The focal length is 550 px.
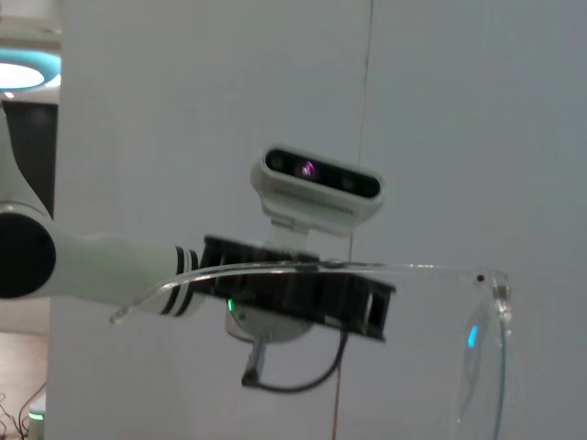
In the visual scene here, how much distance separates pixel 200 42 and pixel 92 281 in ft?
1.36

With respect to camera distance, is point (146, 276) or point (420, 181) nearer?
point (146, 276)

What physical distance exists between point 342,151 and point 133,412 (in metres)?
0.45

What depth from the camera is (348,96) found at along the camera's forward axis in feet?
2.38

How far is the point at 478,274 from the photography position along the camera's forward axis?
736mm

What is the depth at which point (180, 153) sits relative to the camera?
739 mm

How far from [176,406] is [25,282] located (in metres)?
0.42

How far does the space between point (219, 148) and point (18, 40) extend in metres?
2.72

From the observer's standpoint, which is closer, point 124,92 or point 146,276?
point 146,276

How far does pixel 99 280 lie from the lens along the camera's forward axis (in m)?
0.42

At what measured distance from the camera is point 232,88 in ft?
2.39

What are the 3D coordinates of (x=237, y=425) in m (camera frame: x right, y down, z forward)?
(-0.085, 0.276, 0.755)

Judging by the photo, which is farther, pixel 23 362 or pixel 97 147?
pixel 23 362

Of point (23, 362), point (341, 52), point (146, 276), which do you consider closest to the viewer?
point (146, 276)

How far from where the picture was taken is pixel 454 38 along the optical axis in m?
0.71

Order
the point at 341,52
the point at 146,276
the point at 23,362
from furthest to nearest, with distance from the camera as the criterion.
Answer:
the point at 23,362
the point at 341,52
the point at 146,276

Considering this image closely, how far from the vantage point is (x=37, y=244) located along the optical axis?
15.43 inches

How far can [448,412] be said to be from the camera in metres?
0.75

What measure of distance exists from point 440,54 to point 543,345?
0.41 meters

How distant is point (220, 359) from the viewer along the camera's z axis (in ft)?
2.46

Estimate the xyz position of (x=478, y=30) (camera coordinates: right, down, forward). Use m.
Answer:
(0.227, -0.243, 0.712)

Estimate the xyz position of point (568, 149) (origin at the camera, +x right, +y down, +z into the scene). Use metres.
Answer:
(0.346, -0.093, 0.724)

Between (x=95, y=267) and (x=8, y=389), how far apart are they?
2345 millimetres
